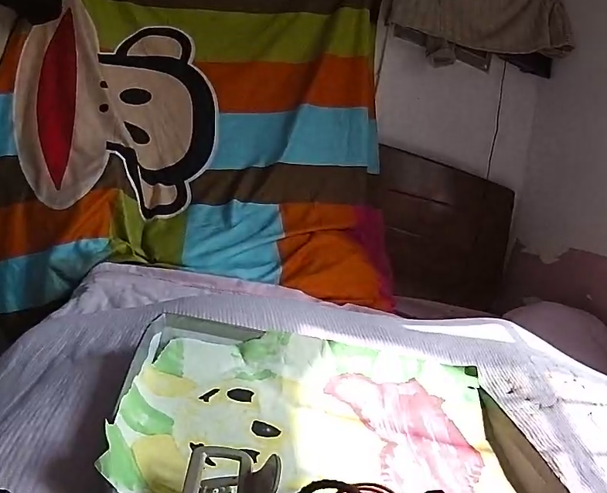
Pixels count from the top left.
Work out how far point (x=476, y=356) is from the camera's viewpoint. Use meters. 0.570 meters.
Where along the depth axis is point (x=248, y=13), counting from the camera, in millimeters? 1545 millimeters.
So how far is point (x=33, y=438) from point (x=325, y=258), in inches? 45.2 inches.
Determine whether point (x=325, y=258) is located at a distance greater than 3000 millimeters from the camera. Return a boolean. False
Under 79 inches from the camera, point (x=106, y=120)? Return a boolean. True
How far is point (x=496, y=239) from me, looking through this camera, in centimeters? 186.1 centimeters.
